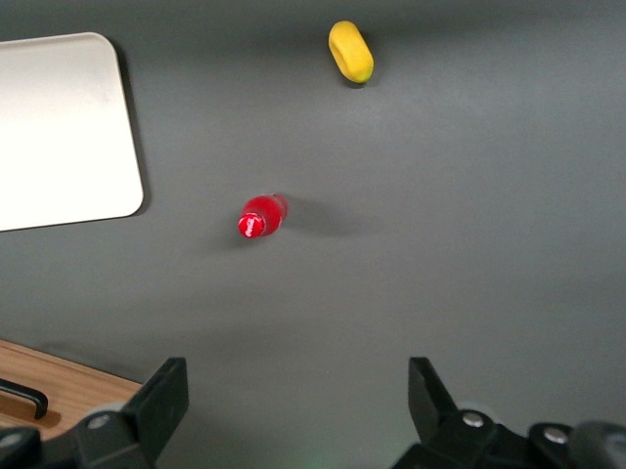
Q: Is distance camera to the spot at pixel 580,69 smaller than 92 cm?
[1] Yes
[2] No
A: 1
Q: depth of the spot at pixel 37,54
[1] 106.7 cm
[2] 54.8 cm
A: 2
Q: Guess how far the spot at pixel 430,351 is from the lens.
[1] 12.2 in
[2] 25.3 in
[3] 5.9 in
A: 2
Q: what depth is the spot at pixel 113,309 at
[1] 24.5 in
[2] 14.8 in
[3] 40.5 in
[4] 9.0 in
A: 1
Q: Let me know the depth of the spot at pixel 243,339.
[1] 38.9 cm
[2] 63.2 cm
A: 2
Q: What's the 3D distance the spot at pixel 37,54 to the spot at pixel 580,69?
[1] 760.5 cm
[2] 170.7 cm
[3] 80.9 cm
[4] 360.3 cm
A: 3
